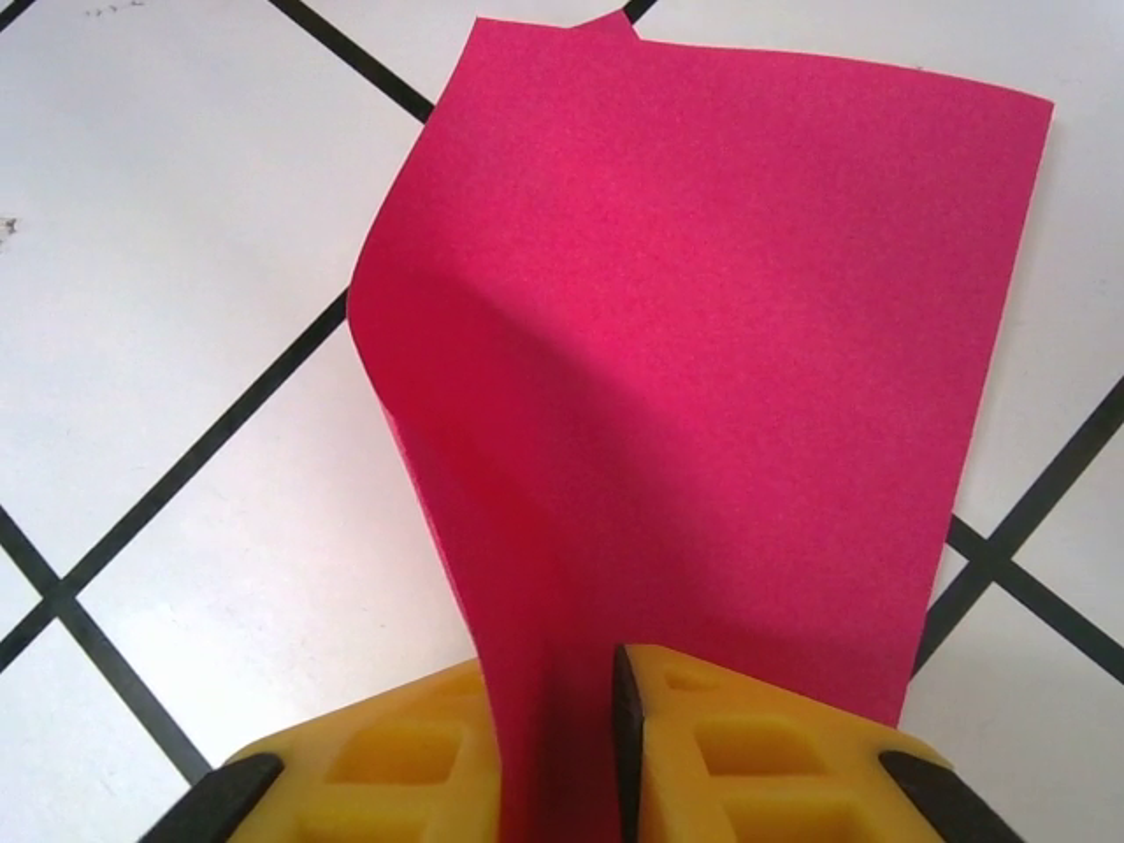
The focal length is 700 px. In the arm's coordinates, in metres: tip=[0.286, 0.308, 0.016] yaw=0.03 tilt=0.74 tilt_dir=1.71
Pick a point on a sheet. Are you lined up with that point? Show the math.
Sheet: pixel (738, 352)
Spot straight below the gripper: (577, 684)
Offset right in the picture ≈ 0.025 m
Offset up in the picture ≈ 0.046 m
Picture right, in the arm's axes = (cos(yaw), sin(yaw)) = (cos(0.03), sin(0.03)) = (1.000, 0.030)
Picture up, in the arm's axes = (-sin(yaw), cos(yaw)) = (-0.030, 1.000)
Move = offset right * picture right + offset up * picture up = 0.025 * (1.000, 0.030) + 0.046 * (-0.030, 1.000) = (0.024, 0.047) m
New position = tip + move = (0.286, 0.308) + (0.024, 0.047) = (0.310, 0.355) m
Length of the move = sqrt(0.024^2 + 0.047^2) = 0.053 m
Lined up (within 0.02 m)? 0.053 >= 0.02, so no
